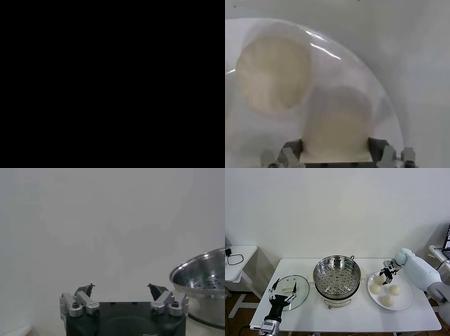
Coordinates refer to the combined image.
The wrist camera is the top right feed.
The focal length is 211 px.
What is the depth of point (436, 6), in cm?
28.6
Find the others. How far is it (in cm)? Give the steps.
Pixel: (274, 74)
Edge pixels: (273, 35), (273, 112)
Apparent size = 112 − 35 = 77 px
Real size ≈ 8.3 cm
Distance = focal length × real size ÷ apparent size = 211 × 8.3 ÷ 77 = 22.7 cm
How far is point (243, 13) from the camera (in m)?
0.250
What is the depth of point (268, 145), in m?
0.240
